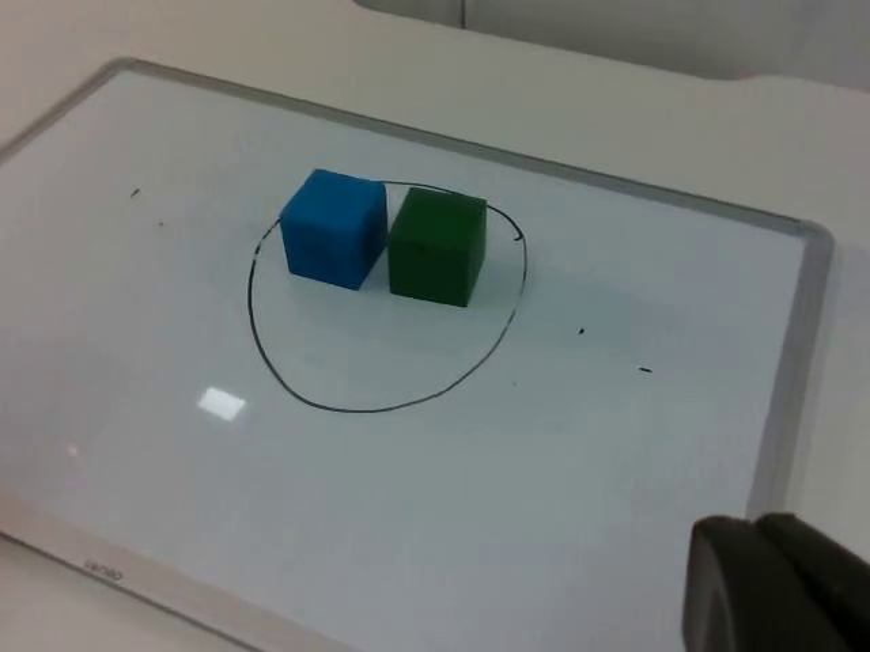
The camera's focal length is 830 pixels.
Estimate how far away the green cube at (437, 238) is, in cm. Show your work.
Real span ≈ 6.5 cm
Edges: (426, 298), (447, 193)
Span in pixels = √((447 − 426)² + (298 − 193)²) = 107 px
Depth = focal length × real span ÷ span in pixels = 830 × 6.5 ÷ 107 = 50.4 cm
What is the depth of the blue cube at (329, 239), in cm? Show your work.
Real span ≈ 6.6 cm
Edges: (321, 280), (344, 176)
Span in pixels = √((344 − 321)² + (280 − 176)²) = 107 px
Depth = focal length × real span ÷ span in pixels = 830 × 6.6 ÷ 107 = 51.2 cm
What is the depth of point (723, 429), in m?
0.449
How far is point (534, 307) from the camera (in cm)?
51.0
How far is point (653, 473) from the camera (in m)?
0.431
